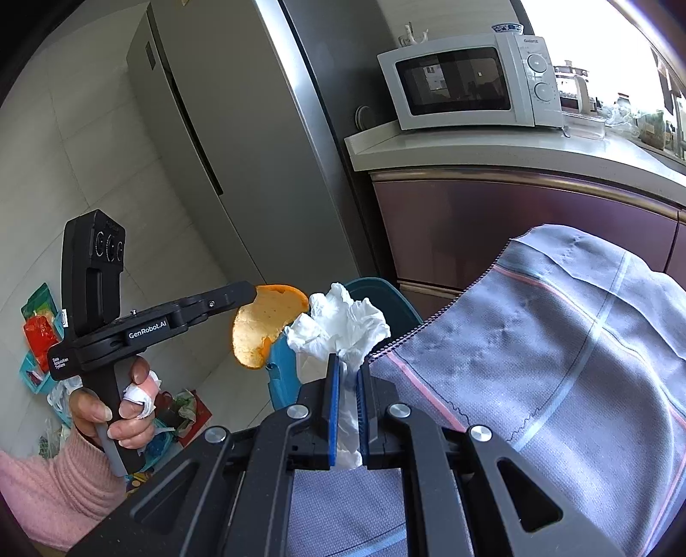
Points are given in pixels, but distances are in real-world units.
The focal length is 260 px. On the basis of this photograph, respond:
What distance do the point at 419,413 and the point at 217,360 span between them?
5.350 feet

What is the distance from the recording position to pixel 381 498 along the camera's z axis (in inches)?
5.09

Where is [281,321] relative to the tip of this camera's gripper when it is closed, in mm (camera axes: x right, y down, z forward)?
(-55, -15, 89)

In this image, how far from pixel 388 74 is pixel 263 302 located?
68.6 centimetres

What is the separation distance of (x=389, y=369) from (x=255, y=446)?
15.2 cm

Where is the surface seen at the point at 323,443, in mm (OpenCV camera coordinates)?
(-6, 43, 68)

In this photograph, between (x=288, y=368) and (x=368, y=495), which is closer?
(x=368, y=495)

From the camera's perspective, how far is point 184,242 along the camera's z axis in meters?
1.16

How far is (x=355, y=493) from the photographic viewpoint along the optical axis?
0.447 ft

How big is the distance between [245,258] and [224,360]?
0.79 meters

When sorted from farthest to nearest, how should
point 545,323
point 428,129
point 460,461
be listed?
point 428,129 > point 545,323 > point 460,461

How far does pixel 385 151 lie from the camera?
49.2cm

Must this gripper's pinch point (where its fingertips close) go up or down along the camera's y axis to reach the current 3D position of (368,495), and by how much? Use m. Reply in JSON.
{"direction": "down", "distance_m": 0.092}

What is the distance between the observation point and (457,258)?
57.1cm

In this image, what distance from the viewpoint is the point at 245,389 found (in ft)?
4.16

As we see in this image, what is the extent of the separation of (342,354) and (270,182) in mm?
627

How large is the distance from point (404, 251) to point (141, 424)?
0.65 metres

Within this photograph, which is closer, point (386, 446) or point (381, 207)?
point (386, 446)

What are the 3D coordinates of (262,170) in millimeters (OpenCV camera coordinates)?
(-218, -331, 609)

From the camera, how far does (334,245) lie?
658mm

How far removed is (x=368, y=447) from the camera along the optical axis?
0.07 metres

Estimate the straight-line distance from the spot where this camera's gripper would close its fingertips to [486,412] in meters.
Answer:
0.10

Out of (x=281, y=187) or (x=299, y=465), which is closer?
(x=299, y=465)

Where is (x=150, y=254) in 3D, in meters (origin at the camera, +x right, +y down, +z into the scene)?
(-0.955, -0.207, 1.018)

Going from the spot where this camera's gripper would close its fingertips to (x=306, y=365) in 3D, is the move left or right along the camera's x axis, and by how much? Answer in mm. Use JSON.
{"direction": "left", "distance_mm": 23}

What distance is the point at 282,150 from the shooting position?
52.6cm

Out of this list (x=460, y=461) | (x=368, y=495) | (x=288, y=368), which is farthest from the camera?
(x=288, y=368)
